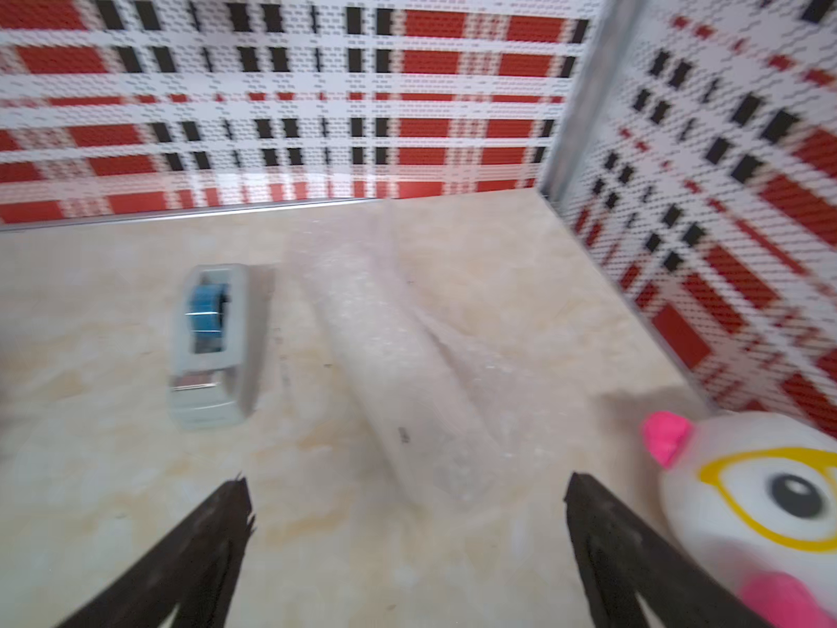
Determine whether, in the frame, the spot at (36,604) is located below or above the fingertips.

Below

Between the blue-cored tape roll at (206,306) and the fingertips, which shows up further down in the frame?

The fingertips

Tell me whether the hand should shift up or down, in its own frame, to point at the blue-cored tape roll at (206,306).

Down

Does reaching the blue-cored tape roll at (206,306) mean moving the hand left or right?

Left

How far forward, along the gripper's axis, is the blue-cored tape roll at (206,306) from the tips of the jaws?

~17 cm

